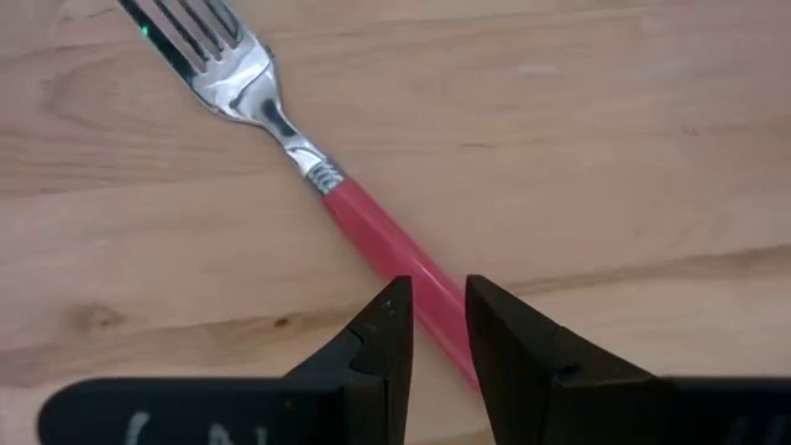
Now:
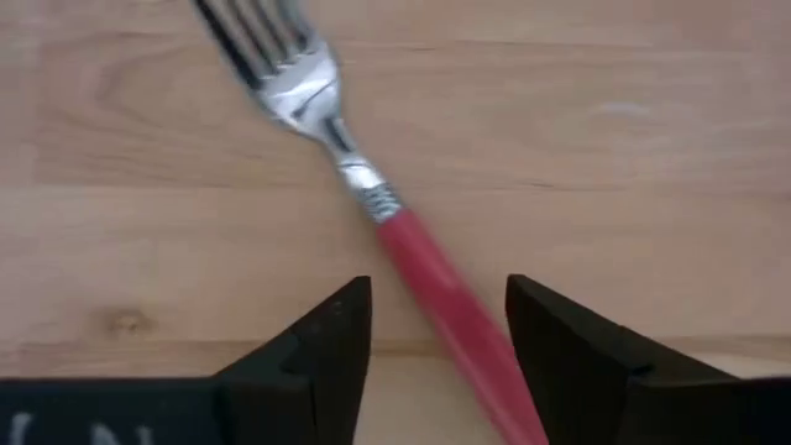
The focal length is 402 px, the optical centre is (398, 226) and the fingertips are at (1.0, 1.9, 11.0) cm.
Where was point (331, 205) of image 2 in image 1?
[281, 185]
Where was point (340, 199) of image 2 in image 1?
[289, 179]
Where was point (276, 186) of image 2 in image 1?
[226, 173]
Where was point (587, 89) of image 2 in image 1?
[502, 55]
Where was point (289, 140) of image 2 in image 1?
[234, 129]
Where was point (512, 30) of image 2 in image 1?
[426, 8]
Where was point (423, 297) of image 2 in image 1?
[375, 260]
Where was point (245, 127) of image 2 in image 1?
[192, 122]
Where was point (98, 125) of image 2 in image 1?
[47, 136]
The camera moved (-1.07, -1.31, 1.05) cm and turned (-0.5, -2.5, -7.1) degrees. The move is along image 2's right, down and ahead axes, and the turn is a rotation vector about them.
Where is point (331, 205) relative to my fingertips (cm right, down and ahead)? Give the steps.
In image 1: (281, 185)
Lens distortion: small
Without the rotation = (281, 185) rotated by (0.5, 2.5, 7.1) degrees = (306, 169)
Parallax in y = 169 - 205 = -36 px
Pixels from centre = 169 - 226 = -57 px
Depth = (focal length * move down - pixels from centre * move ahead) / parallax = (402 * (-1.31) - (-57) * 1.05) / (-36) = (-526.62 - (-59.85)) / (-36) = -466.77 / (-36) = 13.0 cm
Right of the camera = (x - centre x) * depth / focal length = (331 - 398) * 13.0 / 402 = -2.2 cm
Down from the camera = (y - centre y) * depth / focal length = (205 - 226) * 13.0 / 402 = -0.7 cm
From the fingertips = (right, down, depth) - fingertips = (-2.2, -0.7, 13.0) - (1.0, 1.9, 11.0) = (-3.2, -2.6, 2.0) cm
Between the fingers? no
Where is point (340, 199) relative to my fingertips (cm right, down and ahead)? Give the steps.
In image 1: (289, 179)
Lens distortion: small
Without the rotation = (289, 179) rotated by (0.5, 2.5, 7.1) degrees = (314, 164)
Parallax in y = 164 - 199 = -35 px
Pixels from centre = 164 - 226 = -62 px
Depth = (focal length * move down - pixels from centre * move ahead) / parallax = (402 * (-1.31) - (-62) * 1.05) / (-35) = (-526.62 - (-65.1)) / (-35) = -461.52 / (-35) = 13.2 cm
Right of the camera = (x - centre x) * depth / focal length = (340 - 398) * 13.2 / 402 = -1.9 cm
Down from the camera = (y - centre y) * depth / focal length = (199 - 226) * 13.2 / 402 = -0.9 cm
From the fingertips = (right, down, depth) - fingertips = (-1.9, -0.9, 13.2) - (1.0, 1.9, 11.0) = (-2.9, -2.8, 2.2) cm
Between the fingers? no
